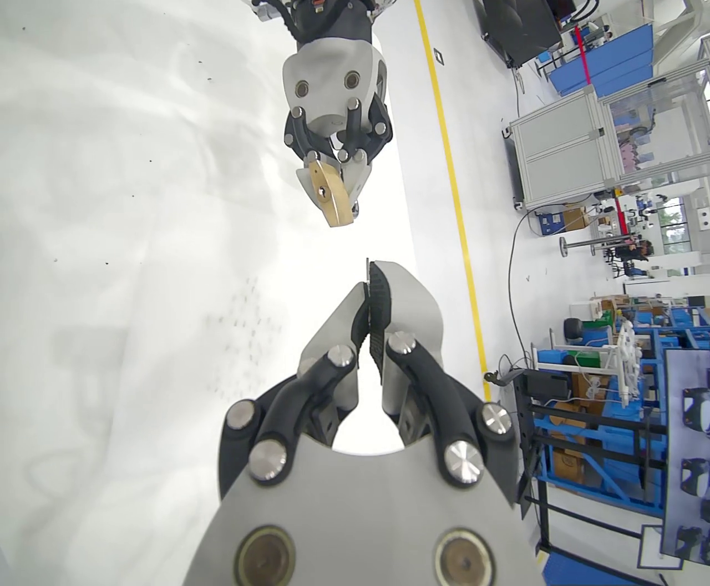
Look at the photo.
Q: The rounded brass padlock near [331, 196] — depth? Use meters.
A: 0.183 m.
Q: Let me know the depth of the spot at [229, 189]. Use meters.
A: 0.329 m.
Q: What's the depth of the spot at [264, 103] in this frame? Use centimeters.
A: 37.1 cm.
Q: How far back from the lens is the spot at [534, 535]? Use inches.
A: 91.9 in.
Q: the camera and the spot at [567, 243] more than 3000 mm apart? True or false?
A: True.
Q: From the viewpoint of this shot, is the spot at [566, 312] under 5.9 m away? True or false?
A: True.
